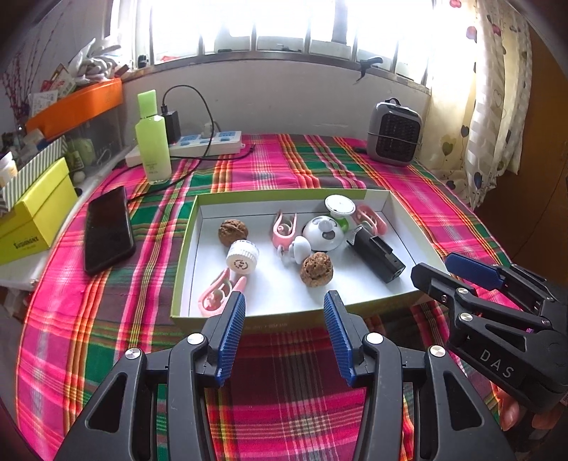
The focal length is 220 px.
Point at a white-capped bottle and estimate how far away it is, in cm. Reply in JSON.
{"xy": [242, 262], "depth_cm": 18.4}
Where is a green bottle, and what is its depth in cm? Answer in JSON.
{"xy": [152, 141], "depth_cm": 26.1}
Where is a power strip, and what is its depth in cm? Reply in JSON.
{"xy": [202, 143], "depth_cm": 37.0}
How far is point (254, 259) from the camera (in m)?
0.186
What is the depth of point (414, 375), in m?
0.061
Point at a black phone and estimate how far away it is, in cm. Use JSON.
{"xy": [108, 231], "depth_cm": 21.1}
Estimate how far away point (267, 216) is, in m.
0.255
